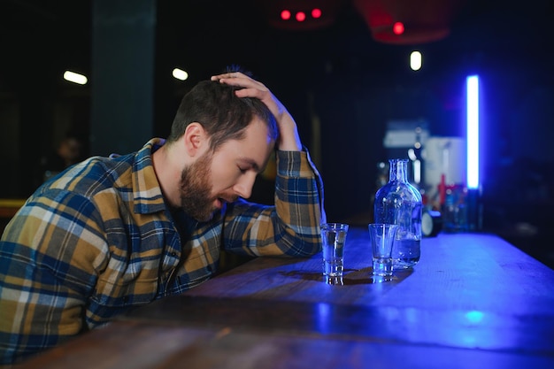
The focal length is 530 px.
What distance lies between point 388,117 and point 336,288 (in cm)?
370

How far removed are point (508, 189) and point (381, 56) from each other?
4.95 feet

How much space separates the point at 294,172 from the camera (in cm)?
173

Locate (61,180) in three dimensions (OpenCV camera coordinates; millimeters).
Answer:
(-517, -8, 1278)

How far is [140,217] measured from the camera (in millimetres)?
1354

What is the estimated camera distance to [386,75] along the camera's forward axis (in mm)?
4426

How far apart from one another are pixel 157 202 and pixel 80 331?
0.36m

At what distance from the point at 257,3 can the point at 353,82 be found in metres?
1.63

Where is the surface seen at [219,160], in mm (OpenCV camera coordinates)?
(-161, -68, 1506)

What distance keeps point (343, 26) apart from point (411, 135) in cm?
109

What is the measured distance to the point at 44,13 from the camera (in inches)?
190

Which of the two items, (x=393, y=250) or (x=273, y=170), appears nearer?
(x=393, y=250)

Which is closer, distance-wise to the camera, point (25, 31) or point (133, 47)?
point (133, 47)

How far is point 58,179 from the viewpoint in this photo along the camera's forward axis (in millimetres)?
1290

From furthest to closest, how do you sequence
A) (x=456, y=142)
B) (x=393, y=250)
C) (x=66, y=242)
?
(x=456, y=142), (x=393, y=250), (x=66, y=242)

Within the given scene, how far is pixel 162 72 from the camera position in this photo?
2.83 meters

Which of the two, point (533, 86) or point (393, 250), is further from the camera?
point (533, 86)

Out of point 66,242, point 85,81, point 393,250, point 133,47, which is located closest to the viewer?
point 66,242

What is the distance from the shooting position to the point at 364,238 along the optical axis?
84.7 inches

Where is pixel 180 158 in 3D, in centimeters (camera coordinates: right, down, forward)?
(-28, -7, 151)

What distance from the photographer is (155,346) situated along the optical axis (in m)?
0.72

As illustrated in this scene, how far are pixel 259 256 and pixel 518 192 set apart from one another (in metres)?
3.37

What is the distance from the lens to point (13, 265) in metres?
1.11
